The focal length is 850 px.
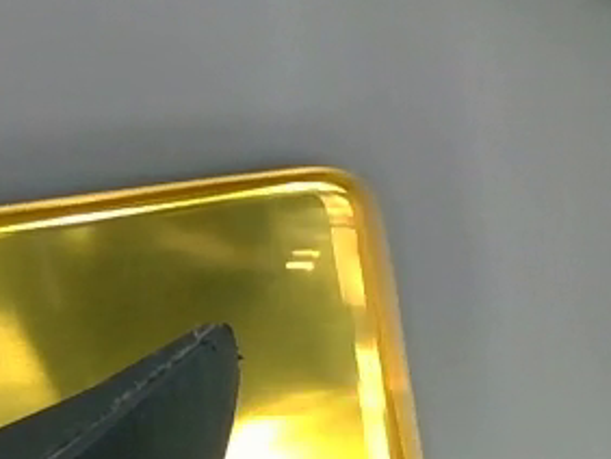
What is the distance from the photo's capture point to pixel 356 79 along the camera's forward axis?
10.74 inches

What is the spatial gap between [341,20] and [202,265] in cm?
8.8

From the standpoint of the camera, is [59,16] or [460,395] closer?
[59,16]

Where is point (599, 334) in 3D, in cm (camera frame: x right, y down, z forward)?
(10.4, 3.7, 28.8)

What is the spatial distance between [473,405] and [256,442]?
0.238 feet

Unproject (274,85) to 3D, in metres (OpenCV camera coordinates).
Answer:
(-0.009, -0.045, 0.269)

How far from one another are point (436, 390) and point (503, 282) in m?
0.04

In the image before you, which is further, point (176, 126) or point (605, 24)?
point (605, 24)

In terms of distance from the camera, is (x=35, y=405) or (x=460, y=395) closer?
(x=35, y=405)

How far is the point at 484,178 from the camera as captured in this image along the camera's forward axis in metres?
0.28

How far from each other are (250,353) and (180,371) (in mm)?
145

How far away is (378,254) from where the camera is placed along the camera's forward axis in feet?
0.90

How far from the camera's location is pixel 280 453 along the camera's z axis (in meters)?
0.27

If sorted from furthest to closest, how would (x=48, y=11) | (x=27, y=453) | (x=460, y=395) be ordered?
(x=460, y=395)
(x=48, y=11)
(x=27, y=453)

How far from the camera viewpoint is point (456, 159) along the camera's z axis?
278mm

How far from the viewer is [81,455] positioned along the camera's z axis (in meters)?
0.09

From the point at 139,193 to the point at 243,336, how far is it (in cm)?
5.3

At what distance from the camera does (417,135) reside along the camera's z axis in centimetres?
27.6

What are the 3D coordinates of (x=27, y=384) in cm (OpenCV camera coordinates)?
(-7.9, 4.5, 25.9)

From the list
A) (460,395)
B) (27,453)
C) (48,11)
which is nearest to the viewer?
(27,453)

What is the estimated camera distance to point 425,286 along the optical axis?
27.8cm

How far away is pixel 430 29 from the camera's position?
0.28 m

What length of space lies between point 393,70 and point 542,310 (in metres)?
0.10
